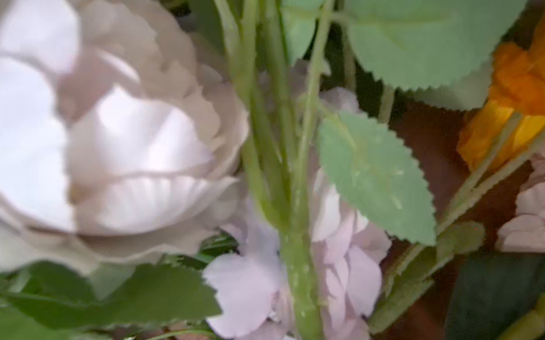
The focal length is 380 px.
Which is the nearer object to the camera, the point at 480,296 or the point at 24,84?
the point at 24,84

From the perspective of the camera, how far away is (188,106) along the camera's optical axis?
0.221ft

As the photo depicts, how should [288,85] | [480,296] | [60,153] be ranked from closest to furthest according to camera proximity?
[60,153]
[288,85]
[480,296]

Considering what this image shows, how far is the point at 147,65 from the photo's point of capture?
2.64 inches

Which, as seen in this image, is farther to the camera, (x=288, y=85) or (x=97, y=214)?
(x=288, y=85)

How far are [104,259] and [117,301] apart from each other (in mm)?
22

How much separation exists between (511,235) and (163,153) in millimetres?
133

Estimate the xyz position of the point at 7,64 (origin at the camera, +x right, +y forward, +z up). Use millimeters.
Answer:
(-36, 59, 14)

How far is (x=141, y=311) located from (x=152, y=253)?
18 millimetres

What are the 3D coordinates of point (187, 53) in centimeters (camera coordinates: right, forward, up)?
(-1.6, 7.6, 2.1)

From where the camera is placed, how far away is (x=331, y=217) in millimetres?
90

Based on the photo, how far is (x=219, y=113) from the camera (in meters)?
0.075

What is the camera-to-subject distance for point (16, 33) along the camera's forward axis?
61 mm

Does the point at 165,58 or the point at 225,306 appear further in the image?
the point at 225,306

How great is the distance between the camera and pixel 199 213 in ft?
0.250

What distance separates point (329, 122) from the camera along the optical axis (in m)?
0.080

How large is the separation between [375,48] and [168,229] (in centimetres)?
5.2

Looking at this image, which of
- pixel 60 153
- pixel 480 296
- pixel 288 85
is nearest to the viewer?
pixel 60 153

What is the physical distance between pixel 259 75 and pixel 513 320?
112mm

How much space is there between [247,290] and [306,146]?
0.037m

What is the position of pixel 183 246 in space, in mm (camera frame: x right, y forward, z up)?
(-16, 75, -13)

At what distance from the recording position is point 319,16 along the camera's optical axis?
78mm

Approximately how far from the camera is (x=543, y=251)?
0.421 feet
